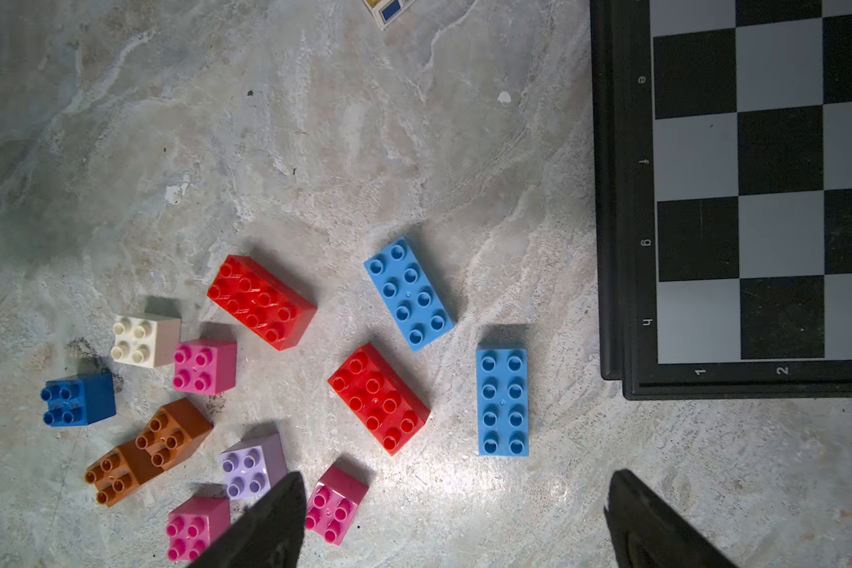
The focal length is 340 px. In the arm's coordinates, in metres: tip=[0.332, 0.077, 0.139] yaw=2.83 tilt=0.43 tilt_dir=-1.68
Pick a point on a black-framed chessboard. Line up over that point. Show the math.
Black-framed chessboard: at (758, 103)
Spot straight below the gripper: (471, 367)
Error right in the image ≈ 0.143 m
Error up in the image ≈ 0.139 m
Image right, in the arm's axes = (cos(yaw), sin(yaw)) = (cos(2.83), sin(2.83)) = (-0.952, 0.307)
Image up, in the arm's axes = (-sin(yaw), cos(yaw)) = (-0.307, -0.952)
Move = error right * image right + error up * image up = 0.143 * (-0.952, 0.307) + 0.139 * (-0.307, -0.952) = (-0.179, -0.088) m
Target = tip + move = (0.332, 0.077) + (-0.179, -0.088) = (0.153, -0.011) m
Distance to move = sqrt((-0.179)^2 + (-0.088)^2) = 0.199 m
Lined up before moving (within 0.02 m)? 0.199 >= 0.02, so no
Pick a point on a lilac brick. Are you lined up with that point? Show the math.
Lilac brick: at (254, 461)
Spot straight below the gripper: (471, 367)
Error right in the image ≈ -0.144 m
Error up in the image ≈ -0.060 m
Image right, in the arm's axes = (cos(yaw), sin(yaw)) = (cos(2.83), sin(2.83)) = (-0.952, 0.307)
Image up, in the arm's axes = (-sin(yaw), cos(yaw)) = (-0.307, -0.952)
Move = error right * image right + error up * image up = -0.144 * (-0.952, 0.307) + (-0.060) * (-0.307, -0.952) = (0.156, 0.013) m
Target = tip + move = (0.332, 0.077) + (0.156, 0.013) = (0.488, 0.090) m
Distance to move = sqrt(0.156^2 + 0.013^2) = 0.157 m
Lined up (within 0.02 m)? 0.157 >= 0.02, so no
